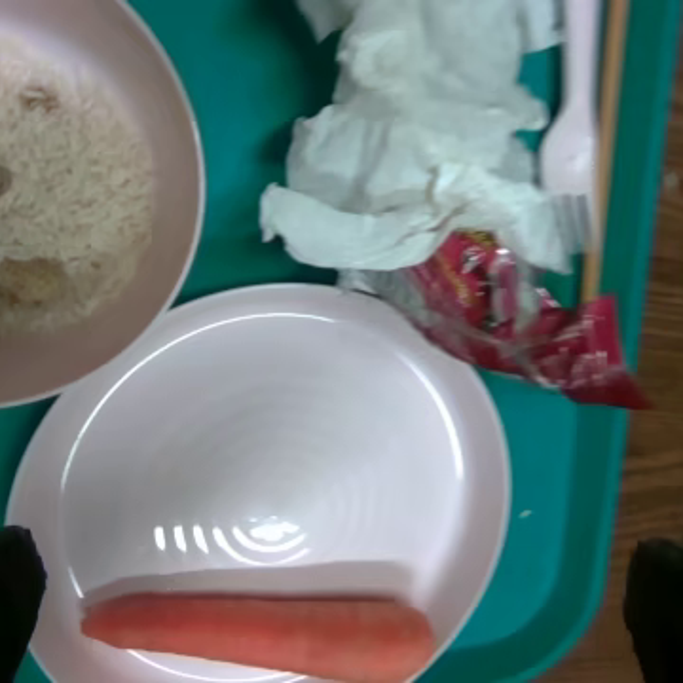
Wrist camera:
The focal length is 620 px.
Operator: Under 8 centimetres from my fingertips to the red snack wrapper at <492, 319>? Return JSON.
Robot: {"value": false}
